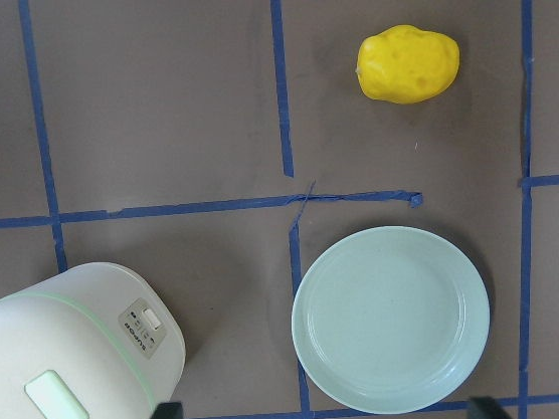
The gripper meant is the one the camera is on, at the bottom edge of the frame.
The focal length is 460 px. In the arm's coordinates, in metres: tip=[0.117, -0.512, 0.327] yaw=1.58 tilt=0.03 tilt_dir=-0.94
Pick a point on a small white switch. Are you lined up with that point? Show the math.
Small white switch: pixel (152, 320)
Where the gripper would land: (307, 261)
Offset right in the picture: about -0.142 m
Offset up in the picture: about -0.040 m
Picture right, in the arm's axes = (cos(yaw), sin(yaw)) = (cos(1.58), sin(1.58)) = (-0.009, 1.000)
Picture up, in the arm's axes = (-sin(yaw), cos(yaw)) = (-1.000, -0.009)
Move = offset right * picture right + offset up * picture up = -0.142 * (-0.009, 1.000) + (-0.040) * (-1.000, -0.009) = (0.041, -0.142) m
Target = tip + move = (0.117, -0.512) + (0.041, -0.142) = (0.158, -0.654) m
Length of the move = sqrt(0.041^2 + (-0.142)^2) = 0.148 m
Lined up (within 0.02 m)? 0.148 >= 0.02, so no
